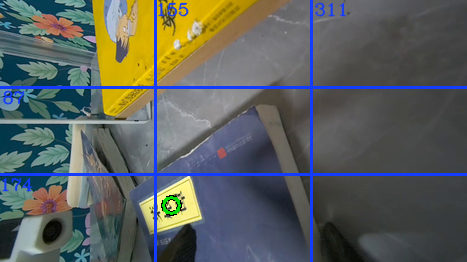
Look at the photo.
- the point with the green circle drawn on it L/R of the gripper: left
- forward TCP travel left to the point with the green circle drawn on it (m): 0.052
